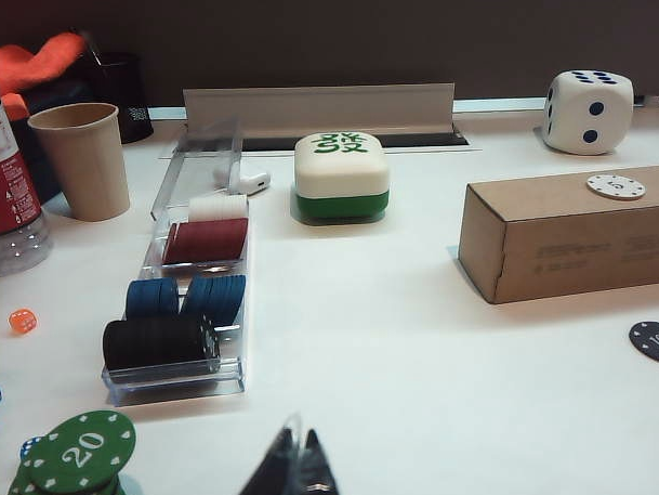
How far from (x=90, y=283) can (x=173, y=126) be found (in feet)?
1.272

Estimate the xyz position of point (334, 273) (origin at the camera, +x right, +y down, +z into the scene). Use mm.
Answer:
(4, 21, 391)

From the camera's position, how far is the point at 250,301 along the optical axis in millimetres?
364

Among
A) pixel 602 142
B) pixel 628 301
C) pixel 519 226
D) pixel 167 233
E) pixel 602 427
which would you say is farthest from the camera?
pixel 602 142

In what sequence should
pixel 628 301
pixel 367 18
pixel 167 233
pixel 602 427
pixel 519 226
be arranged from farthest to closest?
pixel 367 18
pixel 167 233
pixel 628 301
pixel 519 226
pixel 602 427

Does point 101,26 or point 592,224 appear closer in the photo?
point 592,224

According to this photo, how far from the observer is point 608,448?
0.814ft

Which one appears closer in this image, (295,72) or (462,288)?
(462,288)

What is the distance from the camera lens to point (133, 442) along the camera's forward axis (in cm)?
19.9

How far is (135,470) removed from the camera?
0.249 metres

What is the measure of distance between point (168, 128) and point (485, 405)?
598 mm

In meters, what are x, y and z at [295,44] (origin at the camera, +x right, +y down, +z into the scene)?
(-0.045, -0.273, 0.670)

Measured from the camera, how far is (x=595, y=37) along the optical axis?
67.0 centimetres

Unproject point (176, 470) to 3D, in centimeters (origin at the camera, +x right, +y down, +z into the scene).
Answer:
(-7.6, 11.2, 24.8)

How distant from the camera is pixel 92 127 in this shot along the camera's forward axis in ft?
1.412

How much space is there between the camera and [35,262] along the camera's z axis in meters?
0.413

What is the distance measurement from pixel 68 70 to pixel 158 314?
1.467 feet

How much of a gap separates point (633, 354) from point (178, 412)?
0.278 meters

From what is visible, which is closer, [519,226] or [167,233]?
[519,226]

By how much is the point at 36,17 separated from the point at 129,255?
1.398ft

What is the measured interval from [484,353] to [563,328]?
6.2cm

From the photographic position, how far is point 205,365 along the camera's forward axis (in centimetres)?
27.8

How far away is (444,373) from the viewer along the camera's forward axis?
29.6 centimetres
